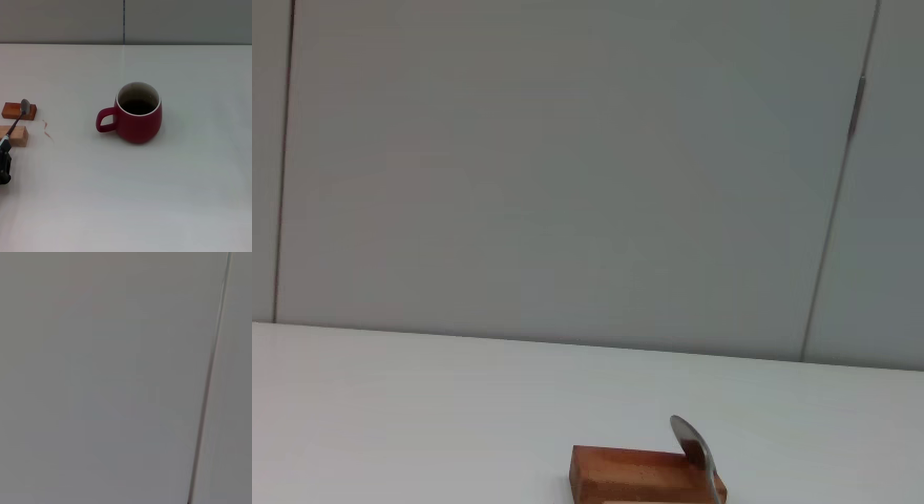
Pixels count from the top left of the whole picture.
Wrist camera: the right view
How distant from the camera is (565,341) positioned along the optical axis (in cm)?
47.5

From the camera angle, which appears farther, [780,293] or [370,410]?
[780,293]

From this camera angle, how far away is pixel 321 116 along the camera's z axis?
407 millimetres

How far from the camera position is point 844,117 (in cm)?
47.5

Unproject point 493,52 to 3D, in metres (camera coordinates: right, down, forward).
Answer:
(-0.057, -0.131, 0.416)

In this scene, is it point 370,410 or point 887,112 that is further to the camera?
point 887,112

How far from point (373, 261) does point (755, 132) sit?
0.932 feet

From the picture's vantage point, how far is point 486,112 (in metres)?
0.425

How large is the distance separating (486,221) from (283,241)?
132 millimetres

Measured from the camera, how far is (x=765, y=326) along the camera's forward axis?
0.504 meters

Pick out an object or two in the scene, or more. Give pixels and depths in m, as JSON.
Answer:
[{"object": "spoon bowl", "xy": [691, 451], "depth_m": 0.272}]

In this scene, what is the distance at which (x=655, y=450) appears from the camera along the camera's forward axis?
32.2 centimetres

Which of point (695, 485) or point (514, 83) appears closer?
point (695, 485)

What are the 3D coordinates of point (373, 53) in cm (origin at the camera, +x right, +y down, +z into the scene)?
(-13.0, -12.6, 40.3)

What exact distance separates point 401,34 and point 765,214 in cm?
28.3

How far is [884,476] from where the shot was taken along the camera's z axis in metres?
0.330

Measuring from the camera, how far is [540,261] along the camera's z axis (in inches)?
18.01

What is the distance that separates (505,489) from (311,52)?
0.949 ft
